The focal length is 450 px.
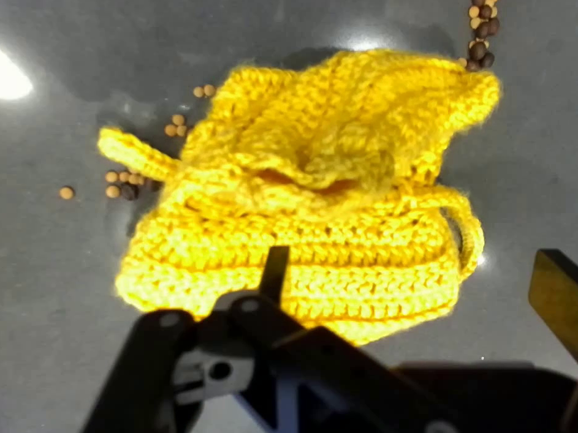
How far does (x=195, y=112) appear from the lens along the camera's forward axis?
23.2 cm

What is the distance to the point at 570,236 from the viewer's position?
319mm

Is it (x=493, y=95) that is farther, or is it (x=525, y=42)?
(x=525, y=42)

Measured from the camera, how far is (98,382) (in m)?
0.27

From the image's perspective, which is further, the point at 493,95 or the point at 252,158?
the point at 493,95

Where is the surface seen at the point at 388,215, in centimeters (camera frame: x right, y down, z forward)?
(4.6, 0.0, 20.2)

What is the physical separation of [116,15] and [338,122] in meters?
0.11

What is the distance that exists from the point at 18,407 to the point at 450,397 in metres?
0.26

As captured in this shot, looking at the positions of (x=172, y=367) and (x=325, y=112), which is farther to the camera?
(x=325, y=112)

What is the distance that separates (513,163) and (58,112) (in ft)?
0.87

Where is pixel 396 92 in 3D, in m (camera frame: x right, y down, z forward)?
(0.046, -0.054, 0.191)

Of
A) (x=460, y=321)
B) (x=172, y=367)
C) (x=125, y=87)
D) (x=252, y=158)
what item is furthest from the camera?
(x=460, y=321)

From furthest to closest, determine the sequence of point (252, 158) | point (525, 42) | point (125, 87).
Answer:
point (525, 42) > point (125, 87) > point (252, 158)

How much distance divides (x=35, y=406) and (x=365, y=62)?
254 millimetres

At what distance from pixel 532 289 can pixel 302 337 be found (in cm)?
10.3

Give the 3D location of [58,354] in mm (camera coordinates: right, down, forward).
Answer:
(-124, 75, 256)

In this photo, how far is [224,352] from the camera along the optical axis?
0.11 meters

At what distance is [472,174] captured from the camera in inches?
11.07

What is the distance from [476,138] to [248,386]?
223 mm

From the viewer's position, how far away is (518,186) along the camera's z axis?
0.962 feet

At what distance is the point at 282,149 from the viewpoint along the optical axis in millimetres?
181

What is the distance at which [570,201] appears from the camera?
0.31 metres

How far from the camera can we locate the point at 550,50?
26.7cm
